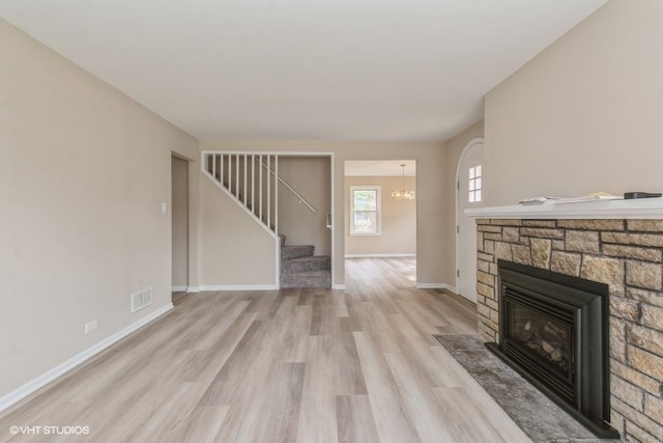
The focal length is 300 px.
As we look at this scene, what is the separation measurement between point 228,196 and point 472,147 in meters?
3.84

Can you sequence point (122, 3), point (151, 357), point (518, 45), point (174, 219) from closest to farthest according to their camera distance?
point (122, 3) < point (518, 45) < point (151, 357) < point (174, 219)

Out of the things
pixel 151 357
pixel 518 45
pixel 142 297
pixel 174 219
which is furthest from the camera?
pixel 174 219

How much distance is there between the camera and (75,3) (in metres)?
1.78

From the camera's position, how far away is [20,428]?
5.70 feet

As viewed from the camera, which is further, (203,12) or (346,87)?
(346,87)

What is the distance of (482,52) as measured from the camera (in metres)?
2.31

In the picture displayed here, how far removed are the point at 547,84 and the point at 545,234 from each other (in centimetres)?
114

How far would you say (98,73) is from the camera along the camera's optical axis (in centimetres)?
265

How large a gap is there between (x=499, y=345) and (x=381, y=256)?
6.40 m

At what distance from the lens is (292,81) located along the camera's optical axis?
2.79 m

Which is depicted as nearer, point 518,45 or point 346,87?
point 518,45

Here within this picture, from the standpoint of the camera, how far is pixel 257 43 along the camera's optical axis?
7.11 feet

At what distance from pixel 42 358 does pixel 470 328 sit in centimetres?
381

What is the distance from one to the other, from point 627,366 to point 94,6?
3.64 metres

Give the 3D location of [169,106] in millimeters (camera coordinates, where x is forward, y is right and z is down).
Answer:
(3436, -1877, -1332)

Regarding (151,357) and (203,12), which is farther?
(151,357)

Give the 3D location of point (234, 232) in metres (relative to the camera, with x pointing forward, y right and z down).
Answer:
(4.96, -1.62, 0.19)

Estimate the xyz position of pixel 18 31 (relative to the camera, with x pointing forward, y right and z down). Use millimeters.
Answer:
(2008, -2121, -1283)

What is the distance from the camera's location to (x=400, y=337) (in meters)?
3.01

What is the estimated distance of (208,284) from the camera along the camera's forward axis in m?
4.95

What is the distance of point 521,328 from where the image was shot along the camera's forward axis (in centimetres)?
245

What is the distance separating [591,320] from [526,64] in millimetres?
2022
